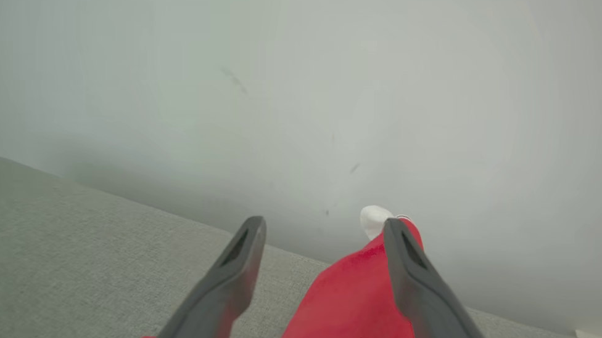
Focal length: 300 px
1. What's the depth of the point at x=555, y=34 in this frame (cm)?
The camera is 23.3 centimeters from the point at x=555, y=34.
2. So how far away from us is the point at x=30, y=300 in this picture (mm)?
Close to 212 millimeters.
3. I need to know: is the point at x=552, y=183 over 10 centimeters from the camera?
yes
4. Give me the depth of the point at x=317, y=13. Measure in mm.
I'd say 312 millimeters.
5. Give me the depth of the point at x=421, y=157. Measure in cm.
The camera is 33.7 centimeters from the point at x=421, y=157.
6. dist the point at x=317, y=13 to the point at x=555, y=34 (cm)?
Around 20.7 centimeters.
